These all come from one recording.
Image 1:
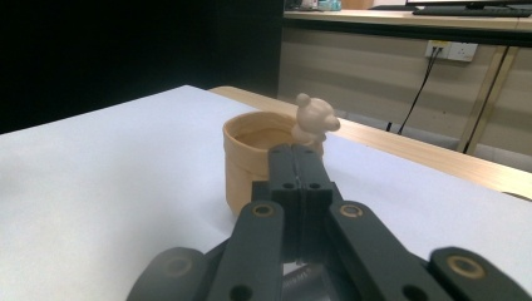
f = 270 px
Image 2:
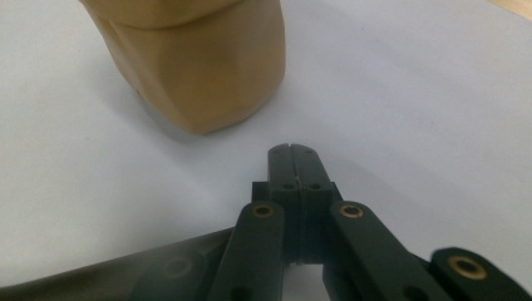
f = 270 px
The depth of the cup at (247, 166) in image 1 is 18.7 cm.
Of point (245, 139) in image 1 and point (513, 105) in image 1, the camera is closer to point (245, 139) in image 1.
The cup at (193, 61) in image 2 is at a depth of 9.2 cm.
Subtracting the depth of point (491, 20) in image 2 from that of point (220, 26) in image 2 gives -7.8 cm.
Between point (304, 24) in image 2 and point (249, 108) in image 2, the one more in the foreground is point (249, 108) in image 2.
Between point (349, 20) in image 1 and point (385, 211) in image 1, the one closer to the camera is point (385, 211) in image 1.
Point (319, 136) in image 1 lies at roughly 18.7 cm from the camera.
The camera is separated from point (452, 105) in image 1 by 117.9 cm.
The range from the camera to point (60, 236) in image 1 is 21.8 cm.
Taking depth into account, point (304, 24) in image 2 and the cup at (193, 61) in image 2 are 9.9 cm apart.
